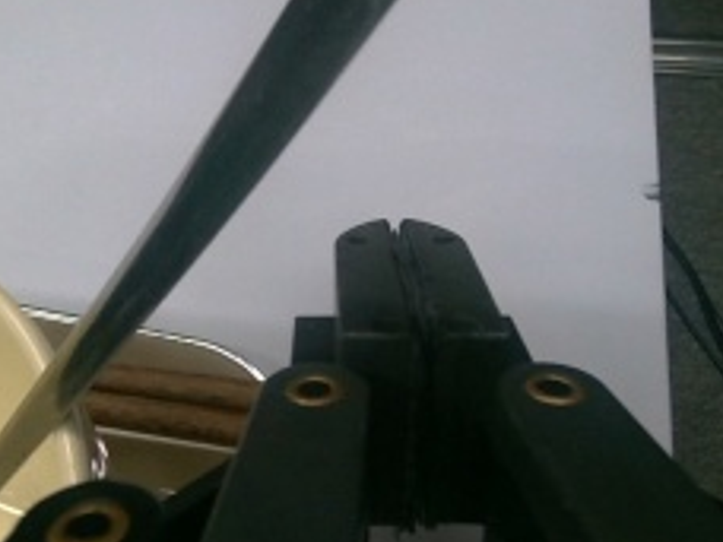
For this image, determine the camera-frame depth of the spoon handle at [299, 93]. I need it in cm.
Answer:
5.3 cm.
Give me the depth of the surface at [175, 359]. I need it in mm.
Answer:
147 mm.
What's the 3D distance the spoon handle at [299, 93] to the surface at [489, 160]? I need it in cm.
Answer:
14.5 cm.
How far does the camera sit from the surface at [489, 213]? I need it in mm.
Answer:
181 mm.
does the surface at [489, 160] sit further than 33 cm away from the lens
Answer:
No.
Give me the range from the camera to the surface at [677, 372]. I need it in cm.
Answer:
85.3 cm.
